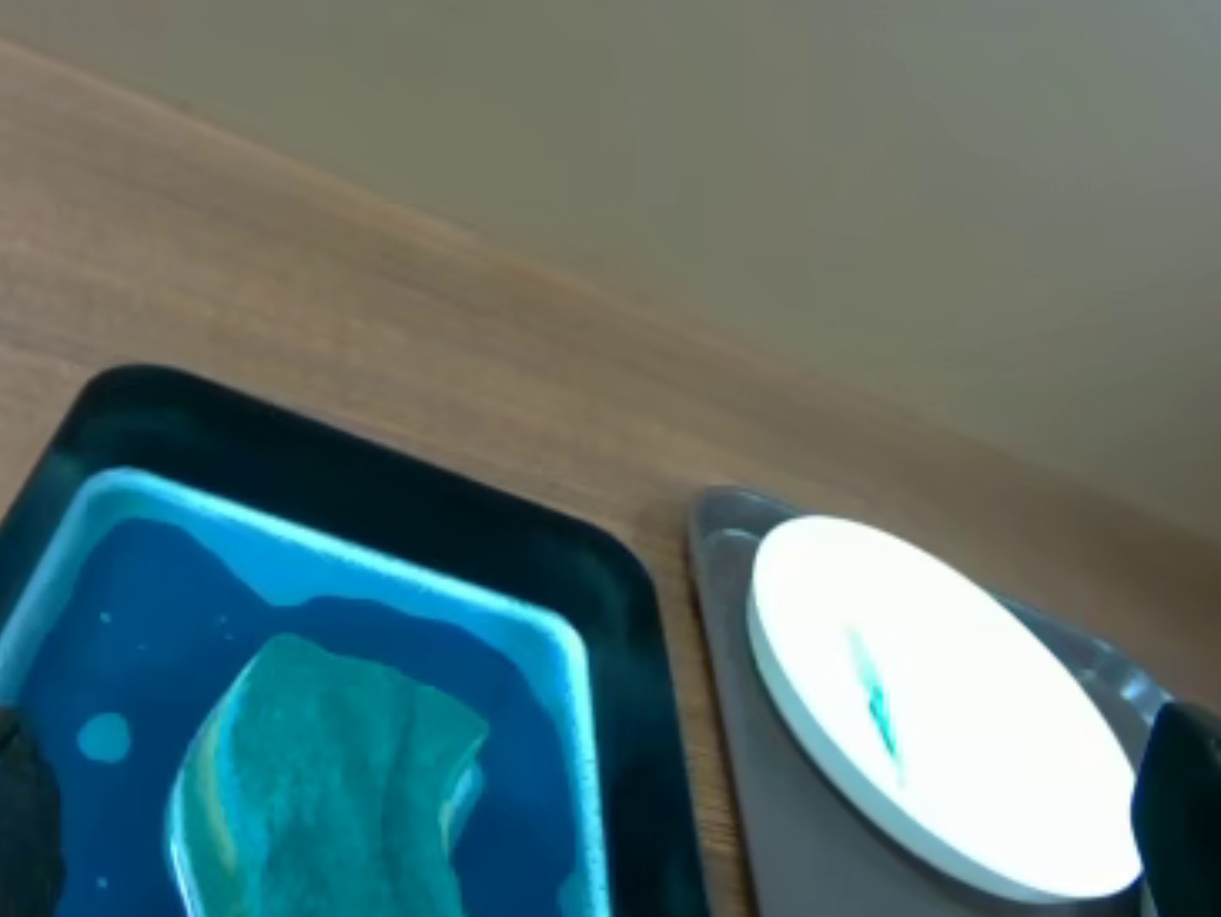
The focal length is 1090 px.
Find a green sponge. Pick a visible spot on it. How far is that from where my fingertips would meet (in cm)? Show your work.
Where the fingertips would meet: at (587, 764), depth ~ 9.5 cm
Green sponge: at (322, 768), depth ~ 25.0 cm
Forward = object depth - fingertip depth = 25.0 - 9.5 = 15.5 cm
Right of the fingertips ~ -6.3 cm
Down from the fingertips ~ 5.6 cm
Distance = sqrt(forward**2 + right**2 + down**2) = sqrt(15.5**2 + (-6.3)**2 + 5.6**2) = 17.6 cm
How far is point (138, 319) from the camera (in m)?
0.407
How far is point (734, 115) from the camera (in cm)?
61.1
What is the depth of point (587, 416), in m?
0.516
